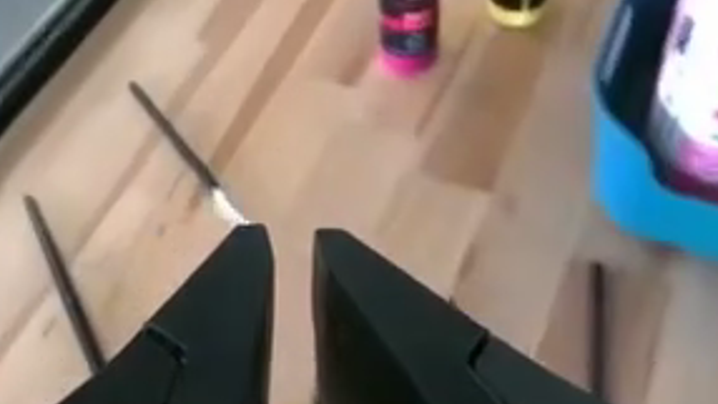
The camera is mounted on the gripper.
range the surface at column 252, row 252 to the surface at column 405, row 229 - 0.32 metres
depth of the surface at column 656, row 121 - 0.36 metres
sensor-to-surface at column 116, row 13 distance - 0.52 metres
